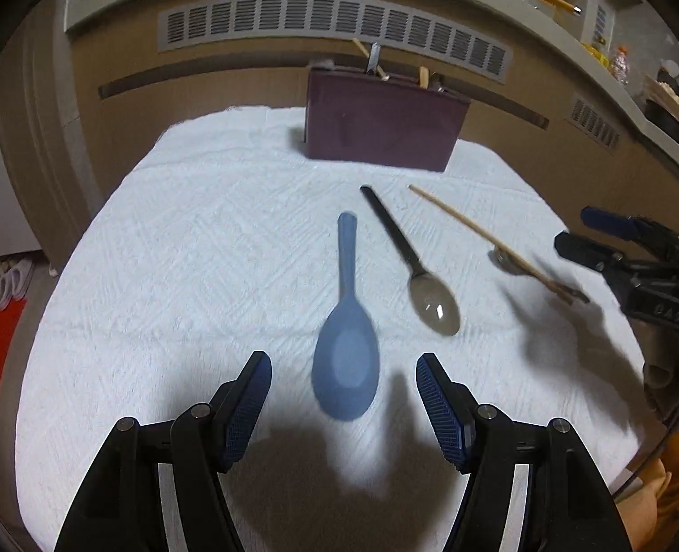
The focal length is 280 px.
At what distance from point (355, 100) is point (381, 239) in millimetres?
153

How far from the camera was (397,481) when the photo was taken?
100 millimetres

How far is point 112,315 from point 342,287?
0.155 meters

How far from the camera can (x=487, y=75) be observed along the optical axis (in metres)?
0.336

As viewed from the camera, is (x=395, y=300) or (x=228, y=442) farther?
(x=395, y=300)

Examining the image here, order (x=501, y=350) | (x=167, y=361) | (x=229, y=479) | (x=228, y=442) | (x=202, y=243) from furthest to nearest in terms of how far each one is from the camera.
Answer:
(x=202, y=243)
(x=501, y=350)
(x=167, y=361)
(x=229, y=479)
(x=228, y=442)

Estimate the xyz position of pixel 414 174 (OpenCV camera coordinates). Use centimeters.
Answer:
(8.8, -11.8, 29.9)

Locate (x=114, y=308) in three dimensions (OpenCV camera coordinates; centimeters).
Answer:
(-14.9, 2.0, 13.7)

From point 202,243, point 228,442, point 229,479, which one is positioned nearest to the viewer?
point 228,442

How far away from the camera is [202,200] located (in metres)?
0.221

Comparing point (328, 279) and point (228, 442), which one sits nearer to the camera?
point (228, 442)

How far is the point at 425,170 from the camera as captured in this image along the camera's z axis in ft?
1.031

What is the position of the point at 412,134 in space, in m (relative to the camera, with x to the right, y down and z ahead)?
(0.082, -0.160, 0.275)

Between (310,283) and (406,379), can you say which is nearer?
(406,379)

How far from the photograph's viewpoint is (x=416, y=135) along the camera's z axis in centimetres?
27.7

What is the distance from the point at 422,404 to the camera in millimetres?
128

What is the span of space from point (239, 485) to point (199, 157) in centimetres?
32.1

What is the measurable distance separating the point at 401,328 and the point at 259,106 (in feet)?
1.337

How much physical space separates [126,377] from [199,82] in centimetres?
43.3

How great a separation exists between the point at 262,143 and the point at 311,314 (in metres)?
0.257

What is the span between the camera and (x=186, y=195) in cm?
22.4

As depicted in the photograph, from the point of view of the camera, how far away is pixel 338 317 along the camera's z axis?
0.142 meters

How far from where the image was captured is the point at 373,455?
108 mm
